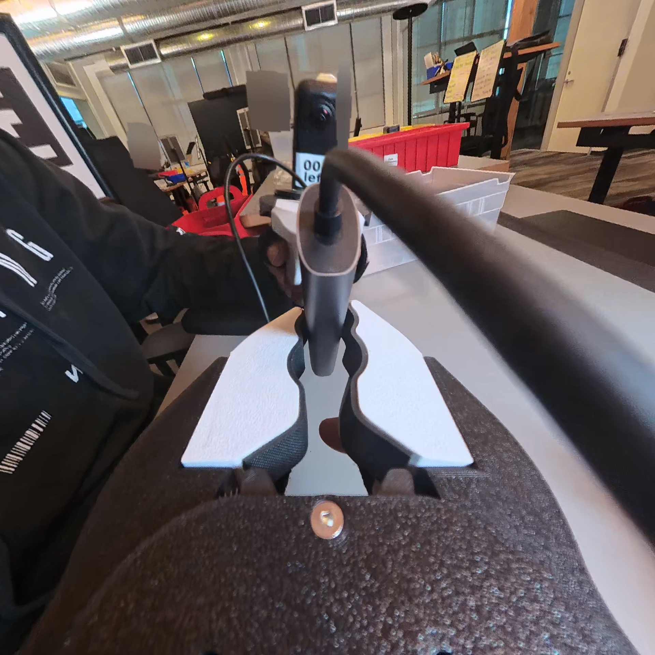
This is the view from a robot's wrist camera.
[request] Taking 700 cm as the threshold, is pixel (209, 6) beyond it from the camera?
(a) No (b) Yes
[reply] a
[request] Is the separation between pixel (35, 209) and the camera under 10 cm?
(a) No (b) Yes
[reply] a
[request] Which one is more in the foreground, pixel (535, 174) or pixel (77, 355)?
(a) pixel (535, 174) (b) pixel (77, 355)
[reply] b
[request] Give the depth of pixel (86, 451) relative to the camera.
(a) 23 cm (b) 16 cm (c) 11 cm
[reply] a
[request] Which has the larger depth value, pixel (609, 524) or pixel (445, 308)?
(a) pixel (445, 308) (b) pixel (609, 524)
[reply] a
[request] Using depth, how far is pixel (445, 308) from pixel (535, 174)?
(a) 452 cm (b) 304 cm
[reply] a
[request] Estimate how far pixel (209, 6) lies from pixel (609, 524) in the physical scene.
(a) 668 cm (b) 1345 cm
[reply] a
